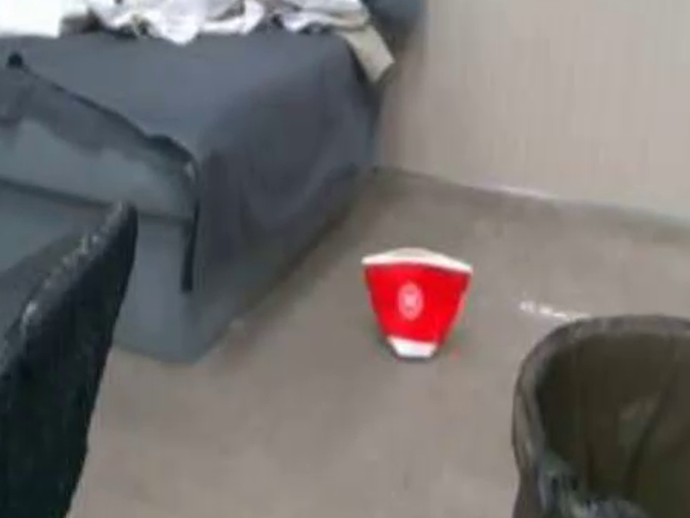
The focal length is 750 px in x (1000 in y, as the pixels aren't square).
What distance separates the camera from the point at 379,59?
1324 mm

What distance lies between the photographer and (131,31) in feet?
3.77

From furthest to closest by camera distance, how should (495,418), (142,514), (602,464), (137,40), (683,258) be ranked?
(683,258) → (137,40) → (495,418) → (142,514) → (602,464)

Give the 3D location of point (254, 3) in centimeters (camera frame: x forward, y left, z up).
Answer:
(125.7, 14.9, 32.0)

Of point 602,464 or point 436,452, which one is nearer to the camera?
point 602,464

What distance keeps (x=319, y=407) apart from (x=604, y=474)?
1.361 feet

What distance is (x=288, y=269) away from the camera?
1.23 m

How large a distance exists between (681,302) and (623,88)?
1.231ft

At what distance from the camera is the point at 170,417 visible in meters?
0.91

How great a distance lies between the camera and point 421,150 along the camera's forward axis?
1585 mm

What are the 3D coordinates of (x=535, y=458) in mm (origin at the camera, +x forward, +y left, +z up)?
(461, -116, -91)

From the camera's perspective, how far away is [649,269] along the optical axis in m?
1.29

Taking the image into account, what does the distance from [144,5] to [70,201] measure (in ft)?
1.06

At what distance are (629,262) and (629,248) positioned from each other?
5.4 cm

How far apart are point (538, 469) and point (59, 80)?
2.385 ft

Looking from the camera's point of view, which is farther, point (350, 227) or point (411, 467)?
point (350, 227)

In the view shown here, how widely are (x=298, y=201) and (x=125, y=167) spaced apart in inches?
11.70

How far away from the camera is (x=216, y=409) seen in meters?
0.93

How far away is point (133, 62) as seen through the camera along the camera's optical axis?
1.04 meters

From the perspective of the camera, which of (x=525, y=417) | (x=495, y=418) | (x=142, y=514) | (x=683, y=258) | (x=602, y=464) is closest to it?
(x=525, y=417)

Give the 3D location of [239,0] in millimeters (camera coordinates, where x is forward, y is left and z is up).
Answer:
(1250, 173, 322)

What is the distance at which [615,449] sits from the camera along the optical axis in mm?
596
